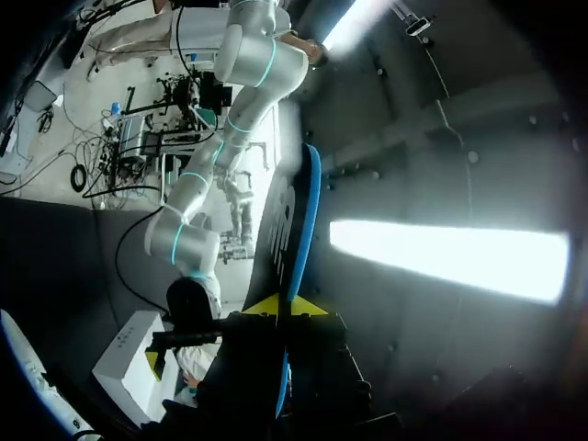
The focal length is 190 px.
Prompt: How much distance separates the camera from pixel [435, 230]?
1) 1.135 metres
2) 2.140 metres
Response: 1)

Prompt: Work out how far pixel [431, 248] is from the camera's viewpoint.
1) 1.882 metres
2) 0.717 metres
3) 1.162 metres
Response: 3)

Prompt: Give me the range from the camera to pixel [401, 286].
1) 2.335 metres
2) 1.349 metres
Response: 1)

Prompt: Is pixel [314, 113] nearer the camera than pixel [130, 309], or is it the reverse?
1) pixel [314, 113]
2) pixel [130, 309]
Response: 2)

